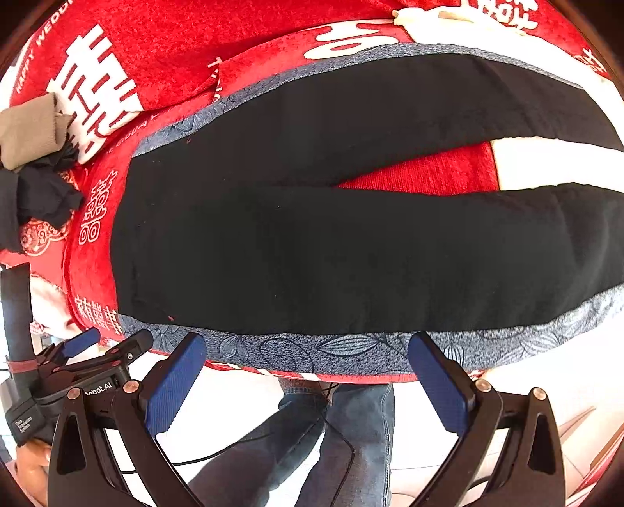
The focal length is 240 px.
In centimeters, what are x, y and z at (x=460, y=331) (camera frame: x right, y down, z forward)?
(11.1, 4.8, 14.2)

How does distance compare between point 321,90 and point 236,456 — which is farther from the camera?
point 236,456

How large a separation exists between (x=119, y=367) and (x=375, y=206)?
197 mm

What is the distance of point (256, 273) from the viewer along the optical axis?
19.0 cm

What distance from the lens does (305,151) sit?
0.200 metres

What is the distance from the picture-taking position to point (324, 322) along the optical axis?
180 millimetres

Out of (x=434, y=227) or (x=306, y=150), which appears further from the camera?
(x=306, y=150)

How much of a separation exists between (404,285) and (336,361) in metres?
0.089

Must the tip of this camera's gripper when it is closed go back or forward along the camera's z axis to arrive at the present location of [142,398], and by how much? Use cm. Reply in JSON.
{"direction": "back", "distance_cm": 7.1}

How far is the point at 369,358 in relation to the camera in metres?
0.178

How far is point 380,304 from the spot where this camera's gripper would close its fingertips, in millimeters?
59

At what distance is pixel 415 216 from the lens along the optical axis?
0.135 m

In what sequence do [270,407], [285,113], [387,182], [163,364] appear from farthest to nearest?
[270,407] > [285,113] > [387,182] > [163,364]

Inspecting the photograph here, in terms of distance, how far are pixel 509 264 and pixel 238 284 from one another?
21.1cm

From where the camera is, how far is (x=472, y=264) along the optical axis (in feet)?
0.421

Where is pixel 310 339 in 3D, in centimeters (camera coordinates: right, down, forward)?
(0.3, 6.0, 18.8)

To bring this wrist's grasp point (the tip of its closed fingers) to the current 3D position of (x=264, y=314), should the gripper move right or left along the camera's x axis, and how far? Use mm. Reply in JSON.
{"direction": "left", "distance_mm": 37}

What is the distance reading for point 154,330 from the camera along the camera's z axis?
269mm

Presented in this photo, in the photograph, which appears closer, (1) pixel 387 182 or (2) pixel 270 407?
(1) pixel 387 182

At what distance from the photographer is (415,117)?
0.542ft

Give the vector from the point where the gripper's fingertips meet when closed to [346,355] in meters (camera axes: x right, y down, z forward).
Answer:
(0.031, 0.037, 0.054)

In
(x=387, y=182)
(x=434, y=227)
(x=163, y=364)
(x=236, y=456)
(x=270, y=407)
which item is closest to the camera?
(x=163, y=364)

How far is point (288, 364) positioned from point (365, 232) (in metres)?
0.141

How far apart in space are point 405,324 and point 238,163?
8.63 inches

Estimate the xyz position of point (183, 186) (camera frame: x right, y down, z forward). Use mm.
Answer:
(-153, -98, 258)

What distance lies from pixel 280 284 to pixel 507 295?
0.170 meters

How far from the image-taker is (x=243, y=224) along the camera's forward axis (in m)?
0.178
